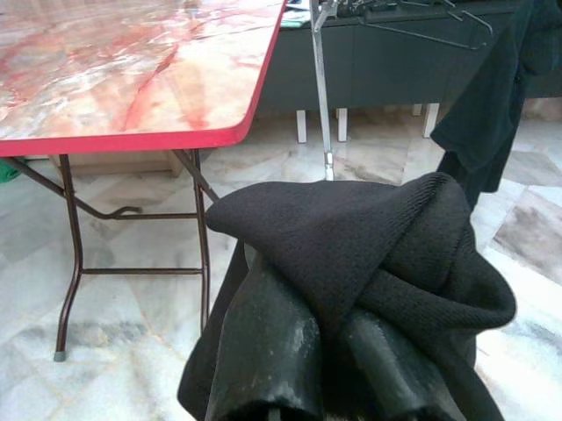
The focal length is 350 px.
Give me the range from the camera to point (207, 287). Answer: Estimated at 91.6 centimeters.
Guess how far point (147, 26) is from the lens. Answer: That's 63.4 centimeters.
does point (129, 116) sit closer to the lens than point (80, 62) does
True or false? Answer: True.
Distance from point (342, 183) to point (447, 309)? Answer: It comes to 5.2 centimeters.
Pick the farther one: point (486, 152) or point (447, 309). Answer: Farther: point (486, 152)
